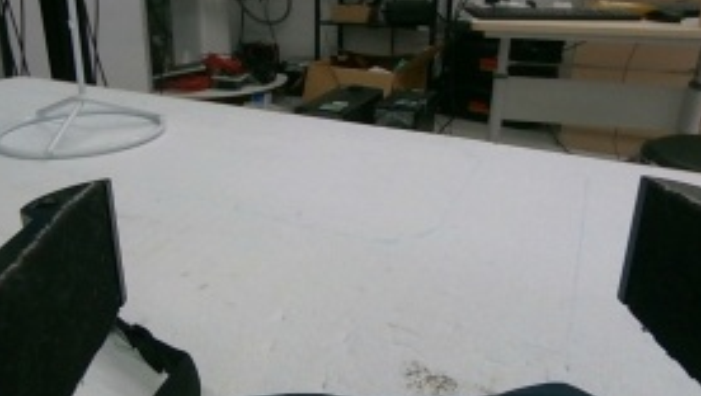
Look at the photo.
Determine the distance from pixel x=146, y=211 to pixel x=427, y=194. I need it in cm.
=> around 17.1 cm
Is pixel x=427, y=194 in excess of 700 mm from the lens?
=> no
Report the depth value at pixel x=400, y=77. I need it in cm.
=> around 262.4 cm
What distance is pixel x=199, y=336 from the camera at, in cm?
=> around 21.3 cm
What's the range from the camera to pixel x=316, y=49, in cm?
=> around 344.1 cm
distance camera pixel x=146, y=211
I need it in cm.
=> around 31.2 cm
